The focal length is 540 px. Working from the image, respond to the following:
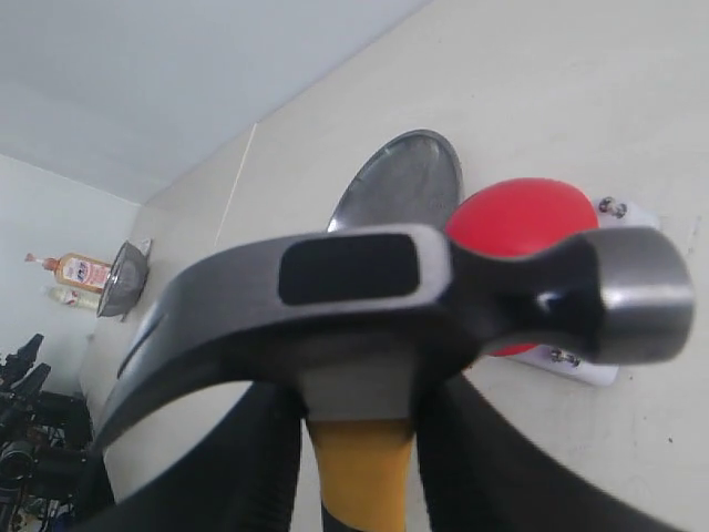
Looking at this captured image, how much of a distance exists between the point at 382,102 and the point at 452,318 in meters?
0.548

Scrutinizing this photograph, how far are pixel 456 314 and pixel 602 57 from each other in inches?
12.86

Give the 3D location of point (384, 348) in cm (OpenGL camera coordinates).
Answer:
(0.4, -1.4, -7.3)

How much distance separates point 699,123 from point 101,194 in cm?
216.0

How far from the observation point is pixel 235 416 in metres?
0.090

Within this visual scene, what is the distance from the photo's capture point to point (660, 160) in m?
0.274

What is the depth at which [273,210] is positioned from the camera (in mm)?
774

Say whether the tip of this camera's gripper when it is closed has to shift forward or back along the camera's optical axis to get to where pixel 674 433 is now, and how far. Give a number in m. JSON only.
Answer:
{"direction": "forward", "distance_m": 0.103}

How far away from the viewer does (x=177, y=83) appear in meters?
0.983

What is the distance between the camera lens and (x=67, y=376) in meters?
2.018

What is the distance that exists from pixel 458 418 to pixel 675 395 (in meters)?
0.184

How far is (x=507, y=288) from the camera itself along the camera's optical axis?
7.7cm

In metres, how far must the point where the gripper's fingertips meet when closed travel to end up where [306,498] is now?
0.350

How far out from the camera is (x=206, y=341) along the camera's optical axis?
0.243ft

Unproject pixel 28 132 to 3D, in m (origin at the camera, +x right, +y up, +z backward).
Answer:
(-0.944, 0.324, -1.603)

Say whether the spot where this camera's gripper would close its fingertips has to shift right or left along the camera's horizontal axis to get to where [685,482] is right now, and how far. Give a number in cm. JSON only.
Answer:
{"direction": "right", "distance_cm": 12.7}

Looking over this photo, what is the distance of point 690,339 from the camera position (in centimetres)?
23.1

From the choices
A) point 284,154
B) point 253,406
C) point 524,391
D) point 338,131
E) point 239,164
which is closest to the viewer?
point 253,406

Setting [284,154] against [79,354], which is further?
[79,354]

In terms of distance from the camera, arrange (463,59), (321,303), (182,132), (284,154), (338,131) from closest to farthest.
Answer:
(321,303) → (463,59) → (338,131) → (284,154) → (182,132)

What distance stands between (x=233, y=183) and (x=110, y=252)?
1.309 meters

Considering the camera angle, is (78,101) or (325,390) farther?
(78,101)

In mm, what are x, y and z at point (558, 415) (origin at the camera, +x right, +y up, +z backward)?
(100, -83, -269)

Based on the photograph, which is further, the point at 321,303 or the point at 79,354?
the point at 79,354

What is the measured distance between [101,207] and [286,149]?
1.539 meters

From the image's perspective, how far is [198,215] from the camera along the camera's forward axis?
117.6 centimetres

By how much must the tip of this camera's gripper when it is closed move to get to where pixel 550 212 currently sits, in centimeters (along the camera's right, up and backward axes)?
(8.9, 4.8, -13.2)
